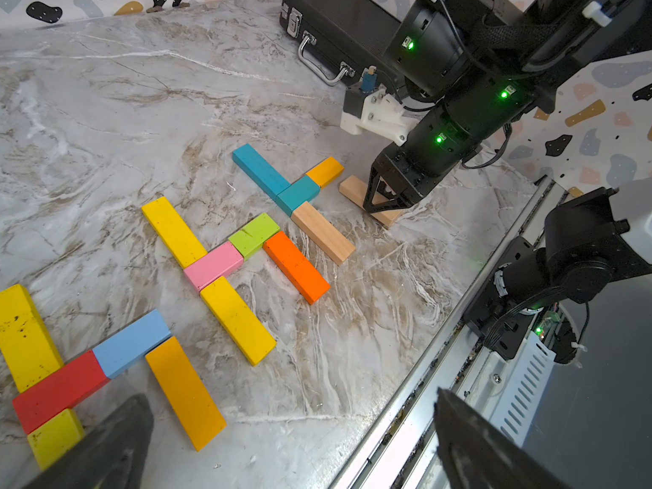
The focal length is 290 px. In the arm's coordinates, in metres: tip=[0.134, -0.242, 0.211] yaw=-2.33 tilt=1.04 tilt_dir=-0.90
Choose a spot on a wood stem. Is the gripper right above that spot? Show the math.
Wood stem: pixel (324, 233)
Going straight down, the gripper lands at: (238, 424)
Error right in the image ≈ 0.087 m
Error up in the image ≈ 0.199 m
Image right, in the arm's axes = (cos(yaw), sin(yaw)) = (cos(-2.33), sin(-2.33)) = (-0.688, -0.725)
Image up, in the arm's axes = (-sin(yaw), cos(yaw)) = (0.725, -0.688)
Move = error right × image right + error up × image up = 0.087 × (-0.688, -0.725) + 0.199 × (0.725, -0.688) = (0.084, -0.200) m
Target = tip + move = (0.134, -0.242) + (0.084, -0.200) = (0.218, -0.442) m
Distance to move = √(0.084² + (-0.200)²) = 0.217 m
Lined up (within 0.02 m)? 0.217 ≥ 0.02, so no
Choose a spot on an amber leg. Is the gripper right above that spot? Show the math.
Amber leg: pixel (185, 392)
Going straight down, the gripper lands at: (238, 424)
Error right in the image ≈ -0.050 m
Error up in the image ≈ 0.023 m
Image right, in the arm's axes = (cos(yaw), sin(yaw)) = (cos(-2.33), sin(-2.33)) = (-0.688, -0.725)
Image up, in the arm's axes = (-sin(yaw), cos(yaw)) = (0.725, -0.688)
Move = error right × image right + error up × image up = -0.050 × (-0.688, -0.725) + 0.023 × (0.725, -0.688) = (0.051, 0.020) m
Target = tip + move = (0.134, -0.242) + (0.051, 0.020) = (0.185, -0.222) m
Distance to move = √(0.051² + 0.020²) = 0.055 m
Lined up (within 0.02 m)? 0.055 ≥ 0.02, so no
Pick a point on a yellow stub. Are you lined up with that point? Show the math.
Yellow stub: pixel (54, 438)
Going straight down, the gripper lands at: (238, 424)
Error right in the image ≈ -0.141 m
Error up in the image ≈ -0.010 m
Image right, in the arm's axes = (cos(yaw), sin(yaw)) = (cos(-2.33), sin(-2.33)) = (-0.688, -0.725)
Image up, in the arm's axes = (-sin(yaw), cos(yaw)) = (0.725, -0.688)
Move = error right × image right + error up × image up = -0.141 × (-0.688, -0.725) + (-0.010) × (0.725, -0.688) = (0.090, 0.109) m
Target = tip + move = (0.134, -0.242) + (0.090, 0.109) = (0.224, -0.133) m
Distance to move = √(0.090² + 0.109²) = 0.141 m
Lined up (within 0.02 m)? 0.141 ≥ 0.02, so no
